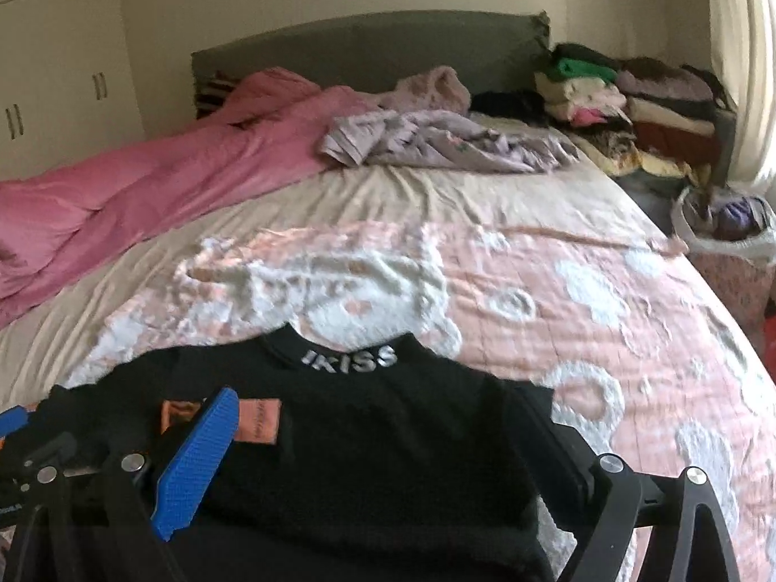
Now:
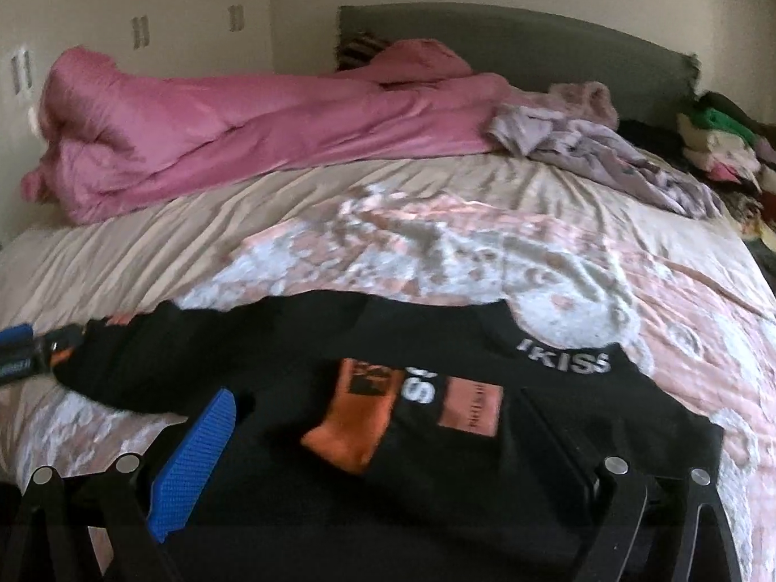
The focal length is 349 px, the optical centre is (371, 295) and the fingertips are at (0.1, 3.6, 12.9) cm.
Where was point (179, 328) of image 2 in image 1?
[67, 405]
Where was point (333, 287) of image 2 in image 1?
[163, 345]
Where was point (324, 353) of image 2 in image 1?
[153, 401]
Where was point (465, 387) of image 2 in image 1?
[250, 406]
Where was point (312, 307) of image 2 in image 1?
[144, 366]
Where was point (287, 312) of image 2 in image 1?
[129, 374]
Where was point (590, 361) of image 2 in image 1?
[370, 357]
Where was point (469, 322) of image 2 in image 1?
[256, 349]
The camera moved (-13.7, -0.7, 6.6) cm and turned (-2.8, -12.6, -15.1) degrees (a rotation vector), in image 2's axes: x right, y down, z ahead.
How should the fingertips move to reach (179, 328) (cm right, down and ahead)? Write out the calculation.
In image 1: (67, 405)
Lens distortion: too large to triangulate
Estimated depth ~ 31.0 cm
Right of the camera ~ -19.2 cm
Down from the camera ~ 3.4 cm
Offset = (right, down, depth) - fingertips = (-19.2, 3.4, 31.0) - (0.1, 3.6, 12.9) = (-19.3, -0.2, 18.1) cm
Between the fingers? no
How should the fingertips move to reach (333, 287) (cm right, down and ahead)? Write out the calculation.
In image 1: (163, 345)
Lens distortion: too large to triangulate
Estimated depth ~ 37.7 cm
Right of the camera = (x - centre x) * depth / focal length = (333 - 371) * 37.7 / 349 = -4.1 cm
Down from the camera = (y - centre y) * depth / focal length = (287 - 295) * 37.7 / 349 = -0.9 cm
Offset = (right, down, depth) - fingertips = (-4.1, -0.9, 37.7) - (0.1, 3.6, 12.9) = (-4.2, -4.5, 24.8) cm
Between the fingers? no
